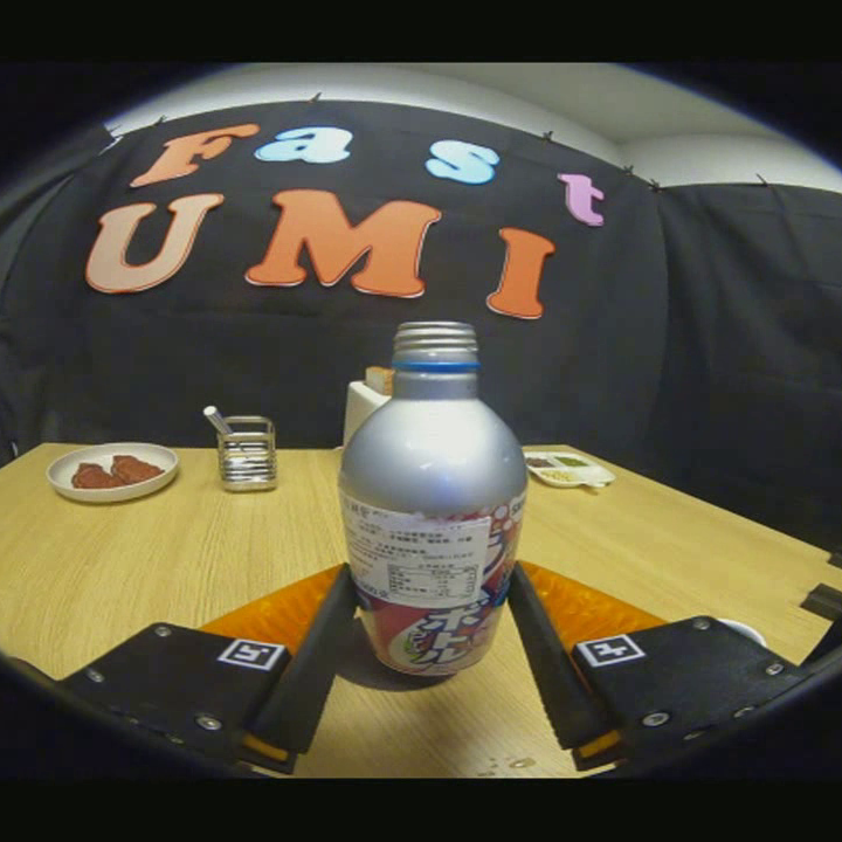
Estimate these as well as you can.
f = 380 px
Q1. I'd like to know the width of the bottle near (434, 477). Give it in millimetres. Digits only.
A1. 57

